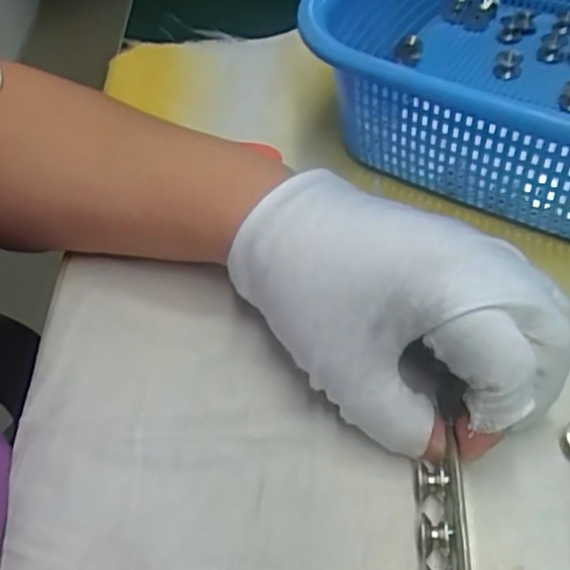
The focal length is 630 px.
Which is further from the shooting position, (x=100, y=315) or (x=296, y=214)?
(x=100, y=315)

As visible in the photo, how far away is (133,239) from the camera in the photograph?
0.273 meters

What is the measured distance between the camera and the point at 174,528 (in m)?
0.216

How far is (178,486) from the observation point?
226mm

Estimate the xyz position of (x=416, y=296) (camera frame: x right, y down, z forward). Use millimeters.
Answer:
(41, 4, 196)

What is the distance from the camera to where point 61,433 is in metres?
0.243

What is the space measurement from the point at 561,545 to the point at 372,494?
0.064 metres

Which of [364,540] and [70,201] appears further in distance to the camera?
[70,201]

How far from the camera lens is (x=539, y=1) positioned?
38.8 cm

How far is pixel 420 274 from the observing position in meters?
0.197

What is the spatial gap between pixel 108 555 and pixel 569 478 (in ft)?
0.530

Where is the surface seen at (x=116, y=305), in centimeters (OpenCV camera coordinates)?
(-7.4, 0.9, 28.3)

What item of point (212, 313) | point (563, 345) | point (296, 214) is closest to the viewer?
point (563, 345)

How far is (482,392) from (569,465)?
0.058 m

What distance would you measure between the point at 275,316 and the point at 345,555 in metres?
0.085

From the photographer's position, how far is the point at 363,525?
0.695ft

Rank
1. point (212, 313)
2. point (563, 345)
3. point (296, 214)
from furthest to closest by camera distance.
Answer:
1. point (212, 313)
2. point (296, 214)
3. point (563, 345)

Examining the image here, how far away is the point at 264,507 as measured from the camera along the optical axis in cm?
21.9

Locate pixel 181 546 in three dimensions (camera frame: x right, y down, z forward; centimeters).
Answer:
(-3.5, 8.9, 21.2)

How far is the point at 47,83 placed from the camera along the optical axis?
1.003 feet

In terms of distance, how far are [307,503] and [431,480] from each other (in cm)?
4.4

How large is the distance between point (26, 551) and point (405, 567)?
129 mm
